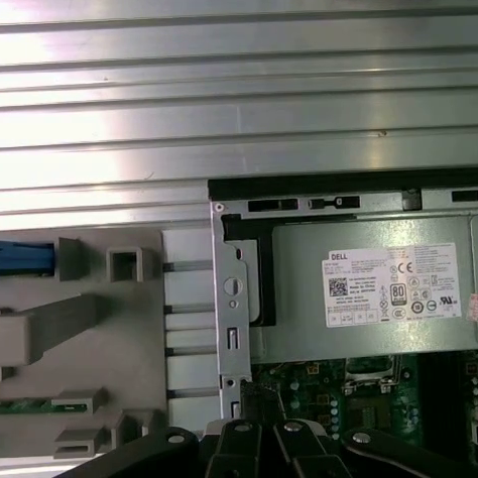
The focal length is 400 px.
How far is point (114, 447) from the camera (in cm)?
32.7
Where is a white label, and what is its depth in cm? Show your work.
Pixel: (403, 283)
Endpoints: (323, 289), (458, 278)
Size in the image = √((458 − 323)² + (289 − 278)²) = 135 px
Physical size ≈ 7.7 cm
Depth = focal length × physical size / size in the image = 400 × 7.7 / 135 = 22.8 cm
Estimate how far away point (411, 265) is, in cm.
22.3
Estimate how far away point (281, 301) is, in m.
0.220
